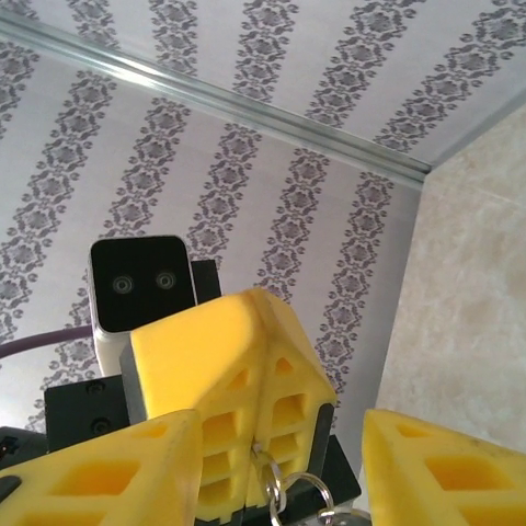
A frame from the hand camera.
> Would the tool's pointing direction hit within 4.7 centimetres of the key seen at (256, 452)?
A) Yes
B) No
A) Yes
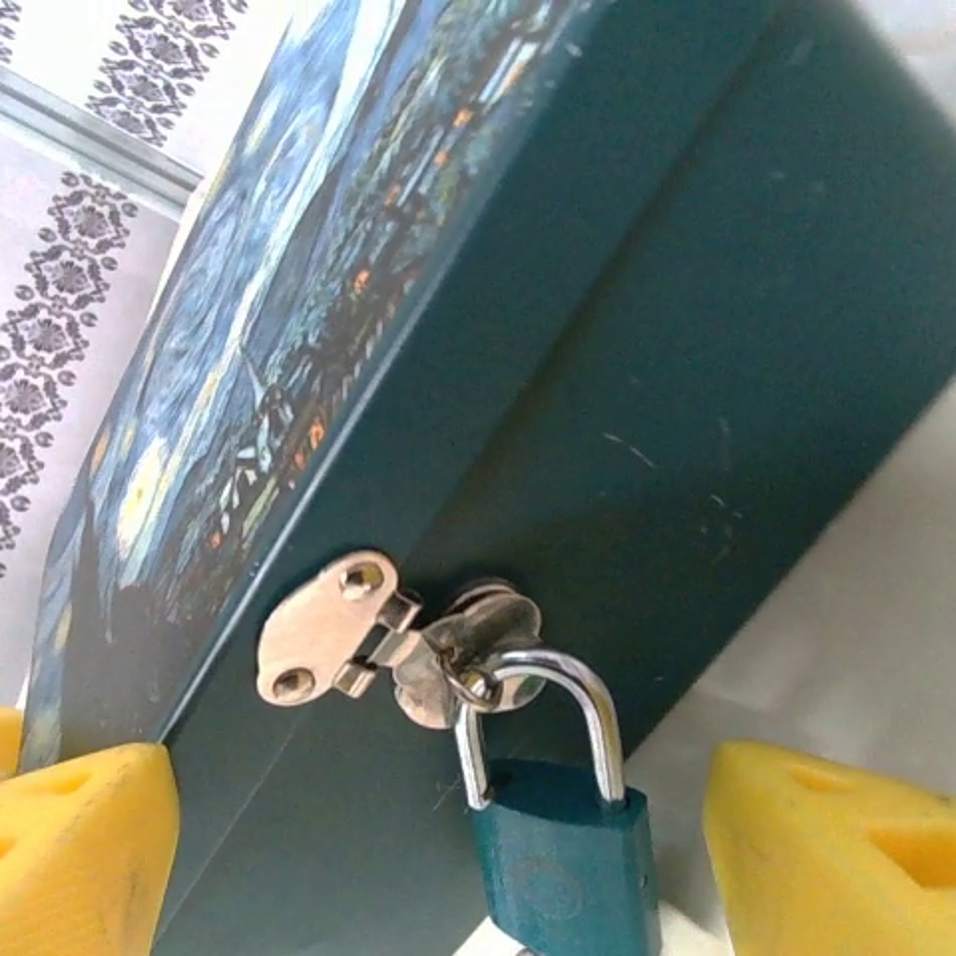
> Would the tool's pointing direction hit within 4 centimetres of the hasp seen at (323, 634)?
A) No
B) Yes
B) Yes
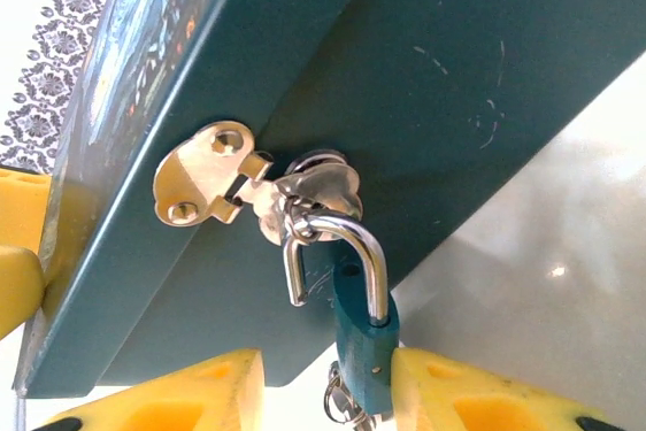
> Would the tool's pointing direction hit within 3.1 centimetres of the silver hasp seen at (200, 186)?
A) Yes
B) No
B) No
